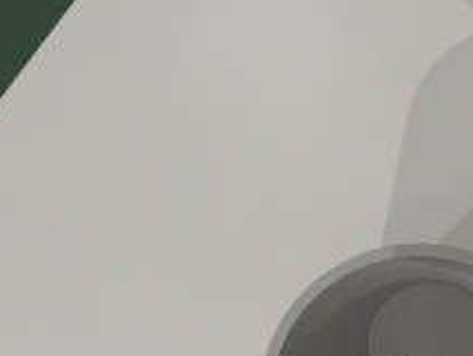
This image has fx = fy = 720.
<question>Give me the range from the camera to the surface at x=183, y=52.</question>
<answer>Close to 12.3 inches.</answer>
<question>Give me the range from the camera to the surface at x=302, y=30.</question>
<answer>Close to 11.7 inches.</answer>
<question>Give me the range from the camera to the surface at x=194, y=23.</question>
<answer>Close to 12.3 inches.</answer>
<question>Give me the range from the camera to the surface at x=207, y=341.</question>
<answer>Close to 11.7 inches.</answer>
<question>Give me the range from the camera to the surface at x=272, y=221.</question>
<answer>Close to 11.5 inches.</answer>
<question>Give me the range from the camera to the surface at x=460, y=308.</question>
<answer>Close to 10.4 inches.</answer>
